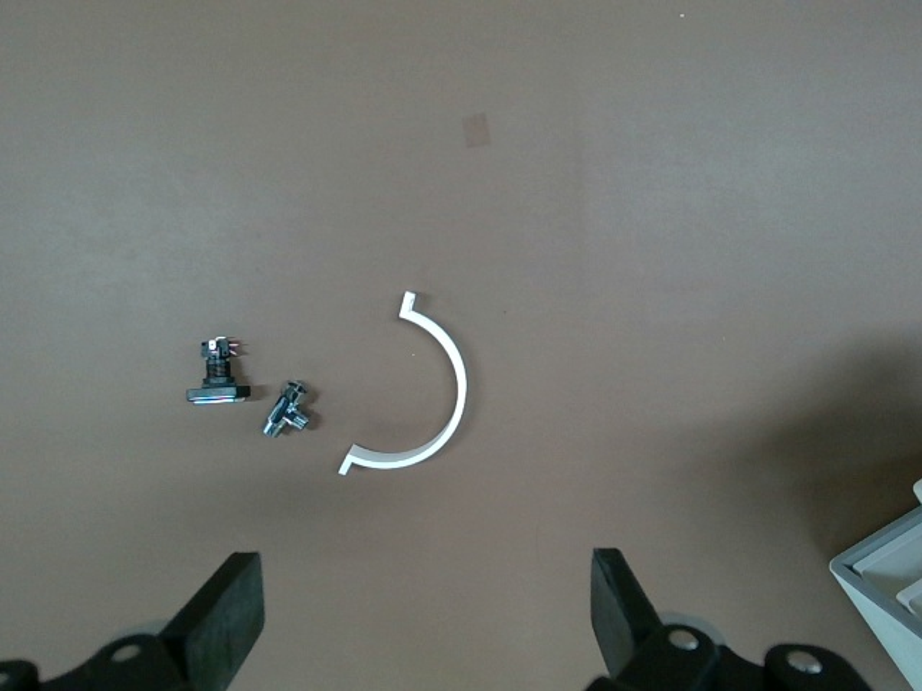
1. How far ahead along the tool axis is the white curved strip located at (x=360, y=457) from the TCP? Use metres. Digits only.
0.395
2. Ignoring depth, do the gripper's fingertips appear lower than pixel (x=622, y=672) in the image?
no
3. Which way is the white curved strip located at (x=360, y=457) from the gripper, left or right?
left
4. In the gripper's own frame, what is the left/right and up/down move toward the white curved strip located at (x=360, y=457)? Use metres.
0.096 to the left / 0.079 down
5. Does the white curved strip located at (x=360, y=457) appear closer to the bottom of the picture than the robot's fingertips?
no
